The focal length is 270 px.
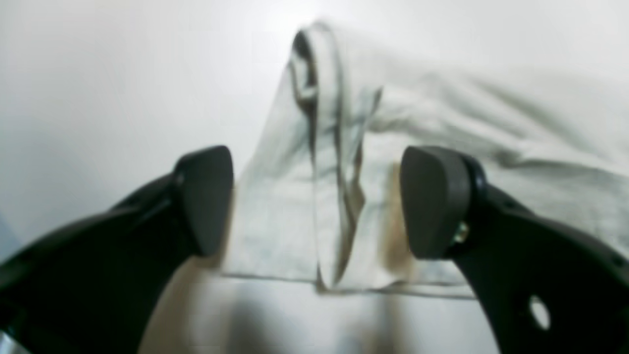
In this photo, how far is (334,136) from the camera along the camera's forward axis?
11.6 centimetres

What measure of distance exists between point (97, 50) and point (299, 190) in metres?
0.114

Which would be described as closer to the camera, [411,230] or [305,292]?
[411,230]

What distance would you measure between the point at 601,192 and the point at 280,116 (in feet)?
0.535

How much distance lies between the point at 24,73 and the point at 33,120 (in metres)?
0.022

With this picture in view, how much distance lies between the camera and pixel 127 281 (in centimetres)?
6.1

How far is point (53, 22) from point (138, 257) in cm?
13.2

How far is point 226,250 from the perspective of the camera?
0.450 feet

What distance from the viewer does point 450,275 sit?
0.132 m

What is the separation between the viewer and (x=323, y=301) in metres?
0.149

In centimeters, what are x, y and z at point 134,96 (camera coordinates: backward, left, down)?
(-12.6, 8.8, -4.0)

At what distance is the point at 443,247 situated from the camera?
0.261 ft

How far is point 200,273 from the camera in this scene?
0.452 ft

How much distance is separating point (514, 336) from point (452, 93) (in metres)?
0.105

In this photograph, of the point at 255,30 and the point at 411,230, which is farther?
the point at 255,30

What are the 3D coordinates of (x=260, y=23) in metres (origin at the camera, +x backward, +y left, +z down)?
(-0.132, 0.030, -0.077)

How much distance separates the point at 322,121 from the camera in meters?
0.112

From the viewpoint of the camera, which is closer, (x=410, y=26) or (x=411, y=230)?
(x=411, y=230)

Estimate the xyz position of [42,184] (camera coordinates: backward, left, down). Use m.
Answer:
(-0.123, 0.130, 0.002)

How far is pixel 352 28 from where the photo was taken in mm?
139

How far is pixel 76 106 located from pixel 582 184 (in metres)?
0.247
